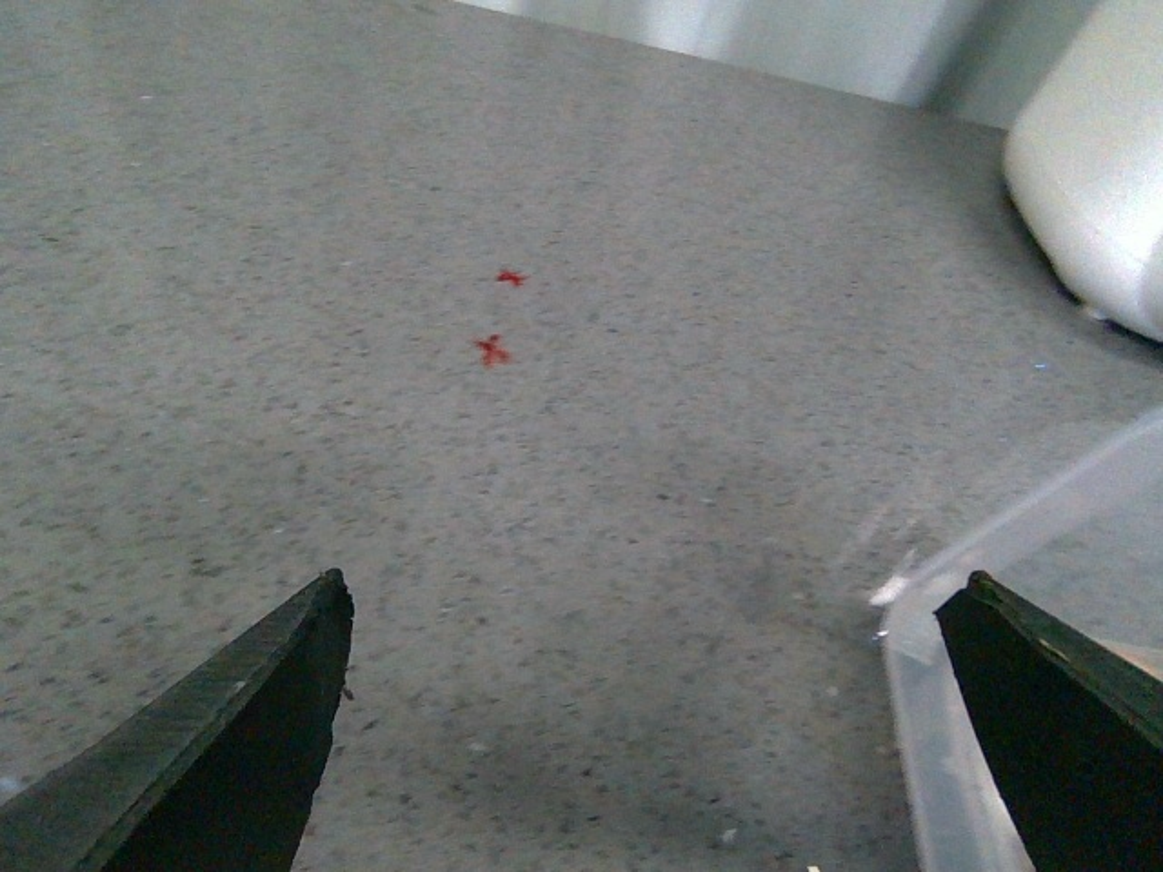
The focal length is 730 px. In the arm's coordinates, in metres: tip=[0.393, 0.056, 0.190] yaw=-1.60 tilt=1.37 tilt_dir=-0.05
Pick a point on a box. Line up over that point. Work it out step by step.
Box: at (1076, 545)
Going straight down, the gripper lands at: (562, 863)
Error right in the image ≈ 0.192 m
Error up in the image ≈ 0.117 m
Image right, in the arm's axes = (cos(yaw), sin(yaw)) = (cos(-1.60), sin(-1.60)) = (-0.029, -1.000)
Image up, in the arm's axes = (-sin(yaw), cos(yaw)) = (1.000, -0.029)
Move = error right * image right + error up * image up = 0.192 * (-0.029, -1.000) + 0.117 * (1.000, -0.029) = (0.111, -0.195) m
Goal = tip + move = (0.393, 0.056) + (0.111, -0.195) = (0.504, -0.139) m
Length of the move = sqrt(0.111^2 + (-0.195)^2) = 0.224 m
Lined up already (within 0.02 m)? 0.224 >= 0.02, so no
